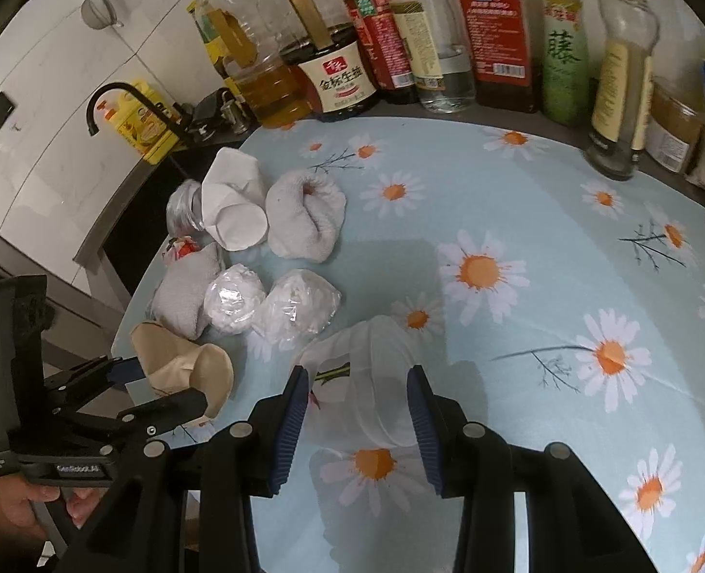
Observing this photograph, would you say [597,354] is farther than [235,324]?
No

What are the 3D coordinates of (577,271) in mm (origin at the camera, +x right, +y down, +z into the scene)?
(149, -12, 156)

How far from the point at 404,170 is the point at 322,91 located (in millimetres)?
161

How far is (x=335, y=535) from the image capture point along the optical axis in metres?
0.134

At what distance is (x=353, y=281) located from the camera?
8.49 inches

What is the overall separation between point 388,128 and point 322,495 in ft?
1.123

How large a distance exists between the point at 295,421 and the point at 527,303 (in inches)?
5.90

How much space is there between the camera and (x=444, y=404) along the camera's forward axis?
87 mm

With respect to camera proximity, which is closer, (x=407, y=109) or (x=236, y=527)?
(x=236, y=527)

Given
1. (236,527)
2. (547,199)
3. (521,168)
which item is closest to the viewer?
(236,527)

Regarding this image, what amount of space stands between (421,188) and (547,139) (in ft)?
0.468

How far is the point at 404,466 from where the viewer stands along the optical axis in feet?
0.473

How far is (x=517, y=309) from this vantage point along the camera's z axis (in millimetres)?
162

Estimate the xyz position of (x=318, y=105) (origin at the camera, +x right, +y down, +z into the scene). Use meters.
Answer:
(-0.043, -0.229, 0.322)

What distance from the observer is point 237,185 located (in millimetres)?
249

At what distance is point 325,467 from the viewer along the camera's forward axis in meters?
0.158

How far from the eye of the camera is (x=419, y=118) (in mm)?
286

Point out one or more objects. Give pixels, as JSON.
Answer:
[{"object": "clear plastic cup", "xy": [368, 374]}]
